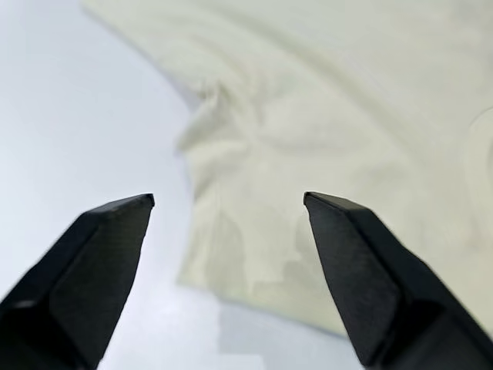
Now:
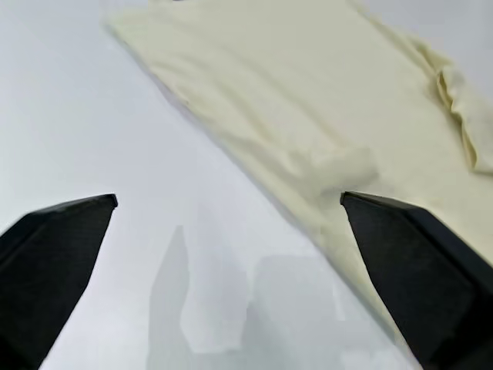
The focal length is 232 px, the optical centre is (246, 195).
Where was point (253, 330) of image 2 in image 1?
[300, 220]
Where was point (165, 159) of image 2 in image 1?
[186, 102]
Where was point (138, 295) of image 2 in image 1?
[198, 213]
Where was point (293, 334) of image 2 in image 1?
hidden
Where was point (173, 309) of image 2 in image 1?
[229, 217]
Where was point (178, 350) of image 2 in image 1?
[241, 244]
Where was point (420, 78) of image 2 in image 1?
out of view
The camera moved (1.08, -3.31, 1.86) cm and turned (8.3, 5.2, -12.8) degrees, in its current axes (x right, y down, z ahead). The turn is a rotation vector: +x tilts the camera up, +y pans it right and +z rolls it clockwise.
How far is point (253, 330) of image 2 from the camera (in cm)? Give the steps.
In image 1: (300, 220)
Lens distortion: small
With the camera's turn undone = (300, 220) rotated by (-8.3, -5.2, 12.8) degrees = (269, 263)
Disparity in y = 263 − 330 = -67 px
Pixels from centre = 263 − 195 = 68 px
Depth = (focal length × move down − pixels from centre × move ahead) / disparity = (232 × (-3.31) − 68 × 1.86) / (-67) = (-767.92 − 126.48) / (-67) = -894.4 / (-67) = 13.3 cm
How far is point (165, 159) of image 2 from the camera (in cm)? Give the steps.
In image 1: (186, 102)
Lens distortion: small
With the camera's turn undone = (186, 102) rotated by (-8.3, -5.2, 12.8) degrees = (185, 124)
Disparity in y = 124 − 159 = -35 px
Pixels from centre = 124 − 195 = -71 px
Depth = (focal length × move down − pixels from centre × move ahead) / disparity = (232 × (-3.31) − (-71) × 1.86) / (-35) = (-767.92 − (-132.06)) / (-35) = -635.86 / (-35) = 18.2 cm
